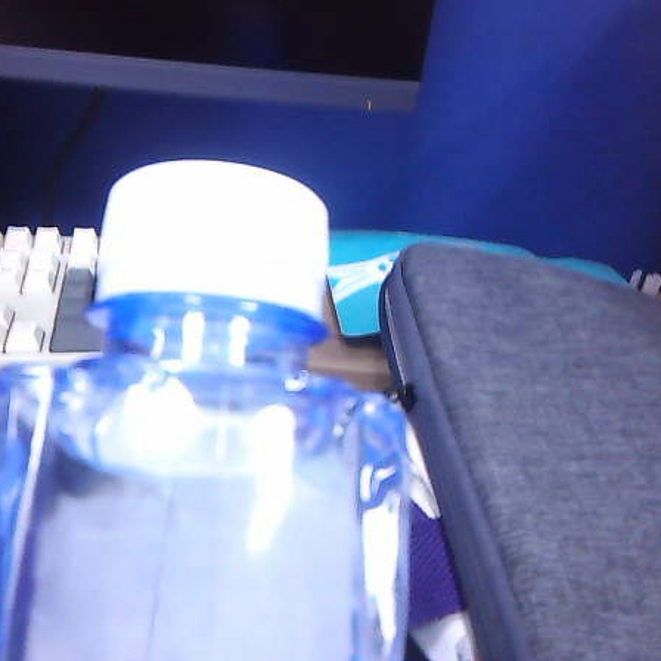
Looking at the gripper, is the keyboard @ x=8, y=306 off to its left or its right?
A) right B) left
B
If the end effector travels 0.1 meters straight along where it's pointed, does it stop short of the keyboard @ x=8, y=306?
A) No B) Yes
B
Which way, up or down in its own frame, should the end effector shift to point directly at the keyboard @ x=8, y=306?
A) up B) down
B
